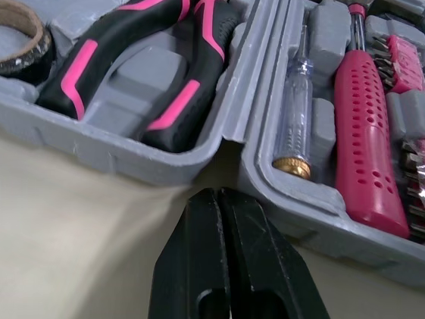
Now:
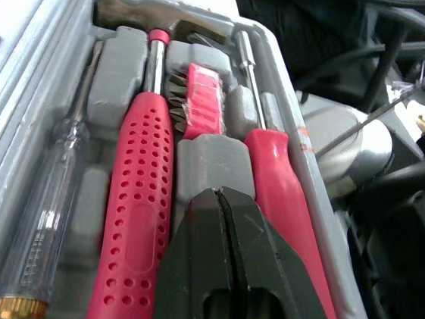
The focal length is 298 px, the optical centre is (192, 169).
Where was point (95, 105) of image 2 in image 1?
[320, 52]
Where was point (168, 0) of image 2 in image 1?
out of view
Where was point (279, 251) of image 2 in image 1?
on the gripper
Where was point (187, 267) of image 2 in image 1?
on the gripper
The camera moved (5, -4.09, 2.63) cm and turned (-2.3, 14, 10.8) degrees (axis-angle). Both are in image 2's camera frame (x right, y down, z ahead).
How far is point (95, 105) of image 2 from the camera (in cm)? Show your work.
In image 1: (320, 52)
Lens distortion: small
With the camera's turn undone = (320, 52) rotated by (2.3, -14, -10.8) degrees = (219, 31)
Parallax in x = 219 − 95 = 124 px
Pixels from centre = 219 − 192 = 27 px
Depth = (focal length × move right − pixels from centre × move ahead) ÷ parallax = (298 × 5 − 27 × 2.63) ÷ 124 = (1490 − 71.01) ÷ 124 = 1418.99 ÷ 124 = 11.4 cm
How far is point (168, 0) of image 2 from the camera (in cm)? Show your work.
In image 1: out of view, so can't triangulate
Depth ≈ 16.8 cm
